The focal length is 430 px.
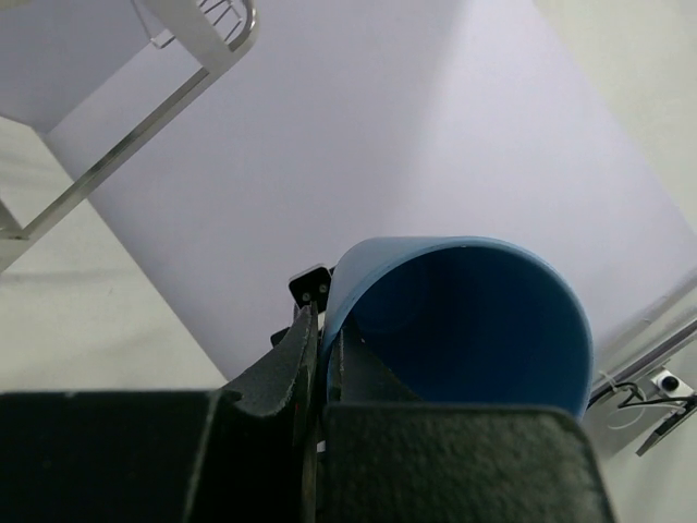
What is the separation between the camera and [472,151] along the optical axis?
0.784 m

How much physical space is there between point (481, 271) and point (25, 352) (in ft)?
1.608

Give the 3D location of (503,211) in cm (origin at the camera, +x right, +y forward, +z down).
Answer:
(29.0, 78.5, -9.7)

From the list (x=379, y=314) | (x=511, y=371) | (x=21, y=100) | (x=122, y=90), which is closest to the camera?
(x=511, y=371)

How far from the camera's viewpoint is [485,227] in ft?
2.585

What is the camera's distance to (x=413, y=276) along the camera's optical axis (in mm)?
220

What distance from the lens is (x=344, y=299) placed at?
0.114 metres

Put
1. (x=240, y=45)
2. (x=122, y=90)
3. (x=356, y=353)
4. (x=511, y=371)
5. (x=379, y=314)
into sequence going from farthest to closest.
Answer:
(x=122, y=90)
(x=240, y=45)
(x=379, y=314)
(x=511, y=371)
(x=356, y=353)

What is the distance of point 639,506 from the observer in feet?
2.656

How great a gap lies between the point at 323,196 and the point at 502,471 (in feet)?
2.572

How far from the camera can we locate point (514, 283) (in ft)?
0.500

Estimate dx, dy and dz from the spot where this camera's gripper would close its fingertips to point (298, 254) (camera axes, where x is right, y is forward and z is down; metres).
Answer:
(-0.084, 0.657, -0.037)

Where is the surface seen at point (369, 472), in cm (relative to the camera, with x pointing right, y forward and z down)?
(0.2, 3.0, 1.5)

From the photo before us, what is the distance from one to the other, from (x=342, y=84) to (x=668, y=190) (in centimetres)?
63.9

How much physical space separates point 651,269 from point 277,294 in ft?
2.288

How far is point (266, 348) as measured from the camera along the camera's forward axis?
2.688ft

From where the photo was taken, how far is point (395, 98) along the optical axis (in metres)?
0.785

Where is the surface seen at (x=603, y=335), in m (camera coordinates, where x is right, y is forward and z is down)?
(0.479, 0.787, 0.131)

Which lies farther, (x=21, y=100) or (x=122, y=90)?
(x=122, y=90)

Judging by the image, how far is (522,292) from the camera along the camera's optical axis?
0.151 metres

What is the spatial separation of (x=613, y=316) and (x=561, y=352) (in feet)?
2.546

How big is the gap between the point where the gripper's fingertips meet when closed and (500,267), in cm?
6.5

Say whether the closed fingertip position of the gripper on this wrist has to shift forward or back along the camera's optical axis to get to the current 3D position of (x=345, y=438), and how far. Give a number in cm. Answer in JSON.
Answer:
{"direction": "back", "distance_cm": 11.8}

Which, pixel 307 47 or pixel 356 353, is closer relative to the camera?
pixel 356 353

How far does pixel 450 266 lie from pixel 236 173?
2.231 feet

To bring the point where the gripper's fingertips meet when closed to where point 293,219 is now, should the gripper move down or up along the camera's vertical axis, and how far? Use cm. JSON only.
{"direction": "up", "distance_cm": 10.2}

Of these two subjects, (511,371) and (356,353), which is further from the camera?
(511,371)
